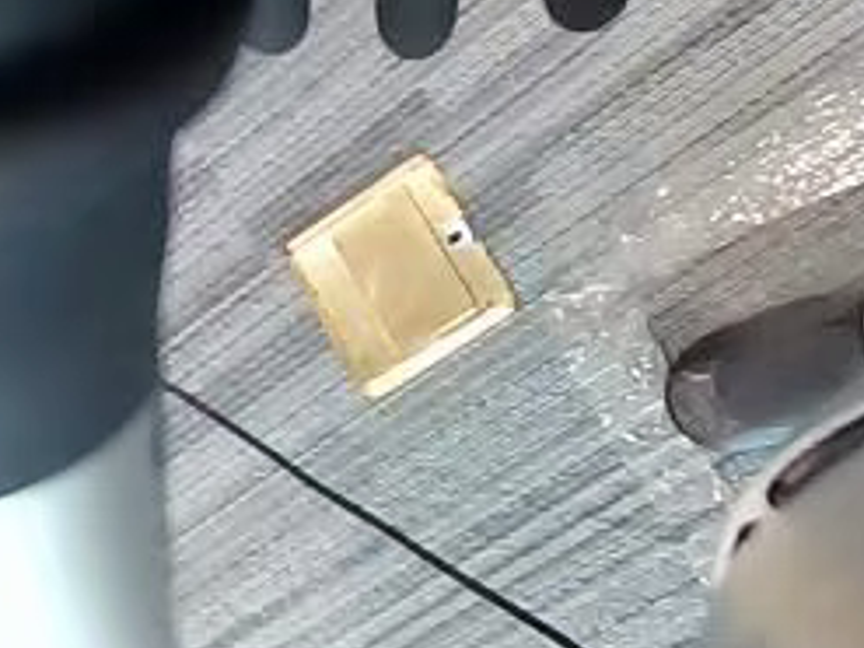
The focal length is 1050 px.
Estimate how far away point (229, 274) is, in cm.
69.1
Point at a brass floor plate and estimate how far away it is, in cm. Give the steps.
Pixel: (404, 274)
Opposite edges: (319, 324), (475, 231)
Apparent size = sqrt((475 - 319)^2 + (324 - 231)^2) = 182 px
Real size ≈ 11.6 cm
Distance = focal length * real size / apparent size = 1050 * 11.6 / 182 = 66.9 cm
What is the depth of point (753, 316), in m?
0.587
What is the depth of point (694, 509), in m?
0.591
